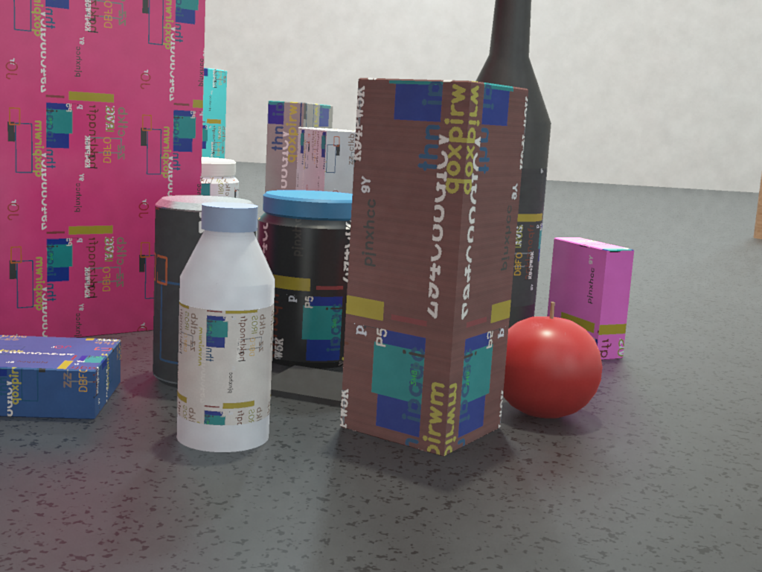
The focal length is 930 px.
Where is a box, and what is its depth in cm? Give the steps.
Pixel: (431, 259)
Endpoints: (421, 450), (443, 80)
Apparent span = sqrt((443 - 421)**2 + (450 - 80)**2) = 371 px
True span ~ 20.2 cm
Depth = focal length * true span / apparent span = 930 * 20.2 / 371 = 50.6 cm
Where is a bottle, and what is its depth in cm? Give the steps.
Pixel: (225, 334)
Endpoints: (222, 452), (229, 202)
Apparent span = sqrt((229 - 222)**2 + (452 - 202)**2) = 250 px
True span ~ 13.3 cm
Depth = focal length * true span / apparent span = 930 * 13.3 / 250 = 49.5 cm
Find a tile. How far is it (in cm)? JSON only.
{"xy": [309, 385], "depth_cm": 61.7}
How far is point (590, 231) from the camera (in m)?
1.75
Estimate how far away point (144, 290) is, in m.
0.75
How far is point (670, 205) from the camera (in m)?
2.56
